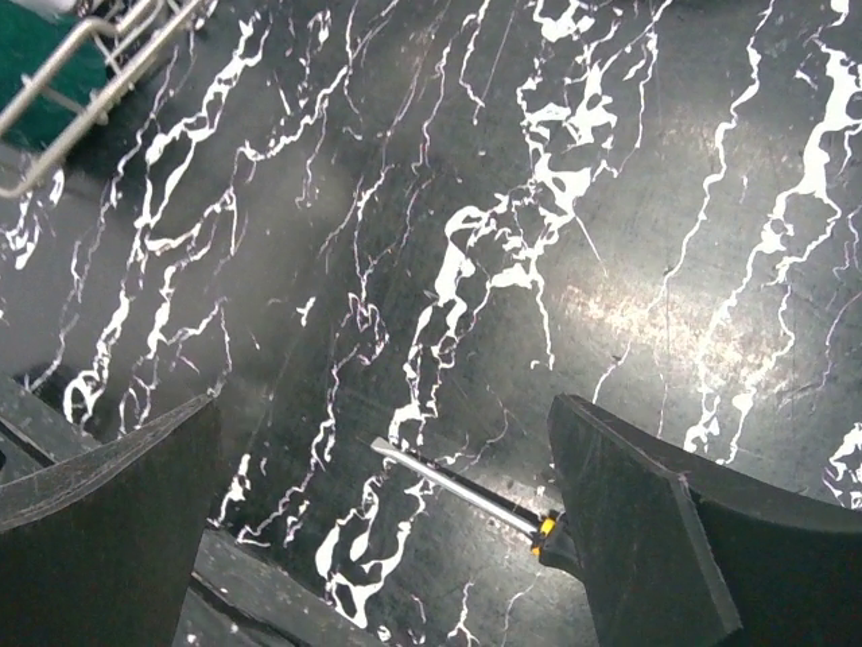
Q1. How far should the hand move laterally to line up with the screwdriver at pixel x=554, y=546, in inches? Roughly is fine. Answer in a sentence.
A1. Lining my fingers up with the screwdriver at pixel x=554, y=546 takes a sideways move of 3 inches right.

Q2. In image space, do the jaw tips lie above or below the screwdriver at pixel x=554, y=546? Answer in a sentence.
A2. The jaw tips appear above the screwdriver at pixel x=554, y=546 in the photo.

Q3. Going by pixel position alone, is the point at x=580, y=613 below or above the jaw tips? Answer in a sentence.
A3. In the image, the point at x=580, y=613 is below the jaw tips.

